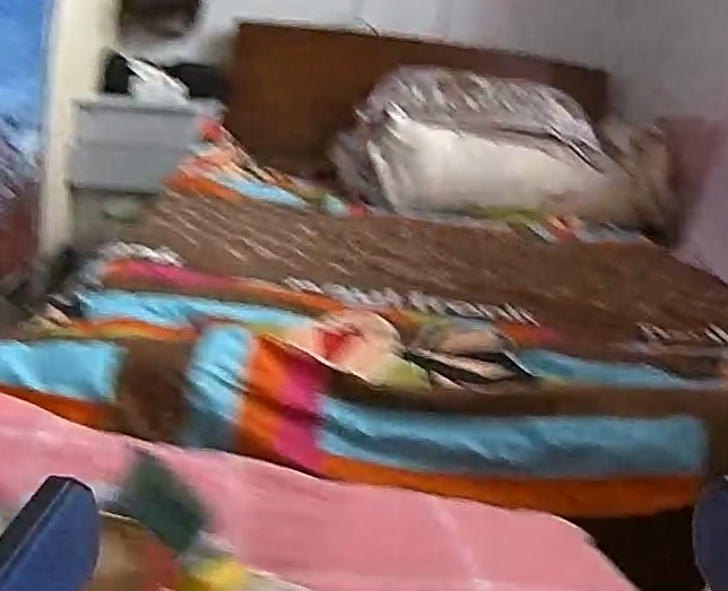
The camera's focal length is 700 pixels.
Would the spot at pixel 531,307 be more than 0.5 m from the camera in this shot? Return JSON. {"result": true}
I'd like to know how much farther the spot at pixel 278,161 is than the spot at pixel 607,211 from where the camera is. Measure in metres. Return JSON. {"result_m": 0.33}
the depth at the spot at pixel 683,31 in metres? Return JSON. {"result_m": 2.02}
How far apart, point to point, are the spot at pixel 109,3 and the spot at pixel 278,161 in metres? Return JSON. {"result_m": 0.82}
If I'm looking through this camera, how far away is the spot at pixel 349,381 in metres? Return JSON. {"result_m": 0.64}
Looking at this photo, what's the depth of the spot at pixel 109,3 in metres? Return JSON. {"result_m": 2.13}
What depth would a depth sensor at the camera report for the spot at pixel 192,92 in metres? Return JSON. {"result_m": 2.25}
